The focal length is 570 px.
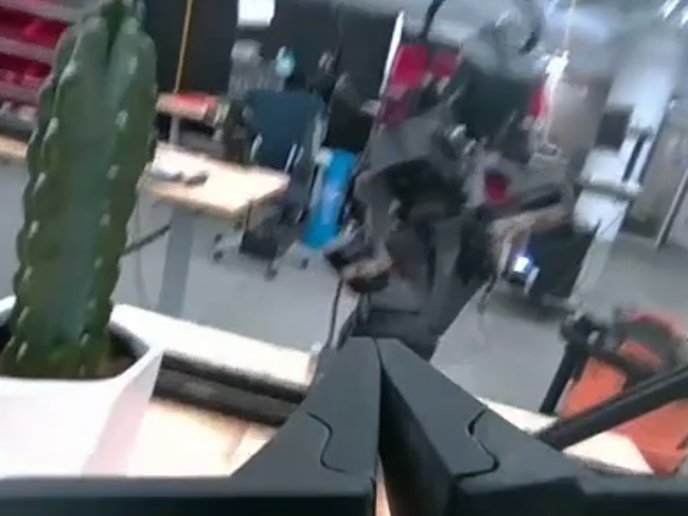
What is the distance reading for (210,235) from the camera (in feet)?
12.724

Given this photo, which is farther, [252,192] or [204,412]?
[252,192]

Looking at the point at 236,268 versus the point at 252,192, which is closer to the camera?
the point at 252,192

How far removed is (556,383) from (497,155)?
7.728ft

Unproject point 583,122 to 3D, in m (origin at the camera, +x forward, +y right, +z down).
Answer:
(4.491, 1.857, -1.053)

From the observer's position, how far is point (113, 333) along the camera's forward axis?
42.9 cm

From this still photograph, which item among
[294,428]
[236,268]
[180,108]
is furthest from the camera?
[180,108]

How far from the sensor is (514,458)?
0.205 ft

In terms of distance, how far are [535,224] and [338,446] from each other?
1.145 feet

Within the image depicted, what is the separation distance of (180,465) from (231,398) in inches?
4.35

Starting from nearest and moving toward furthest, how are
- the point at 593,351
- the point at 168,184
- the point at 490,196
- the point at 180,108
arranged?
the point at 490,196
the point at 168,184
the point at 593,351
the point at 180,108

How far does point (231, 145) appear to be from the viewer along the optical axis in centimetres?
294.6

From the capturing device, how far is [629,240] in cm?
478.1

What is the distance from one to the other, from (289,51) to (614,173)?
270.8cm

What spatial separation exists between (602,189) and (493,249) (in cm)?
391.6

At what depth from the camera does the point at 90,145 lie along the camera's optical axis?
31.8 centimetres

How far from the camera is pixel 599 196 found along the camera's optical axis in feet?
12.834

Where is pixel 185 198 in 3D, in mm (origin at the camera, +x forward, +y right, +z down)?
(1757, -492, -186)

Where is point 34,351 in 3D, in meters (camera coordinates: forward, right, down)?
(0.363, -0.203, 0.061)

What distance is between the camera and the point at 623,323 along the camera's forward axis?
236.8cm

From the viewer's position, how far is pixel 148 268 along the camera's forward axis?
287.6 cm

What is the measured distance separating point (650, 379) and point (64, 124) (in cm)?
54.7

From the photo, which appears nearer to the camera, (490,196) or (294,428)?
(294,428)
